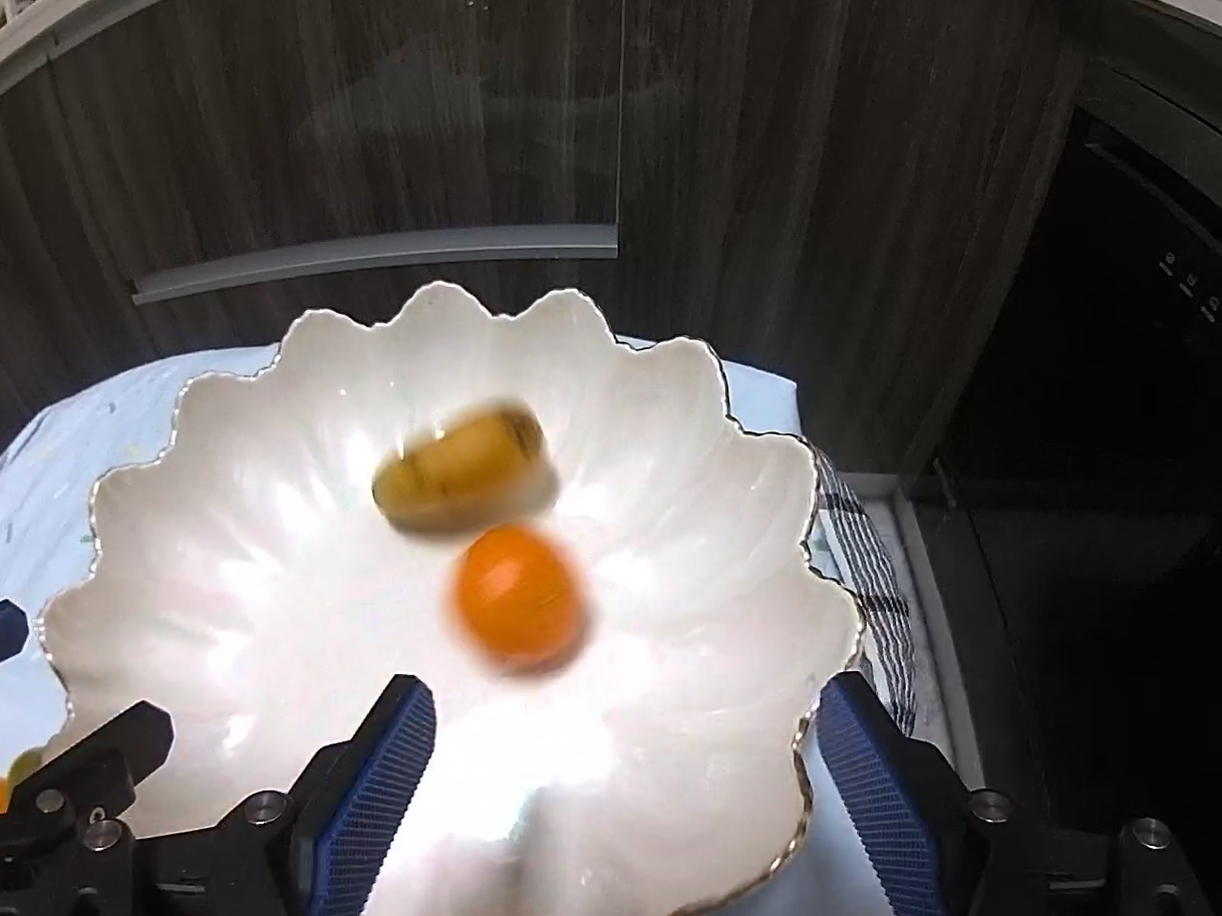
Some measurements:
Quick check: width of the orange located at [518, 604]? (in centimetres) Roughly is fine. 5 cm.
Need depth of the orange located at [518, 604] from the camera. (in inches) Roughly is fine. 7 in.
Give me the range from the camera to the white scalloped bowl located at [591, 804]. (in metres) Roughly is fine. 0.18 m.
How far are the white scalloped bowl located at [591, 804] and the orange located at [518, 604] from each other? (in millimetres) 70 mm.
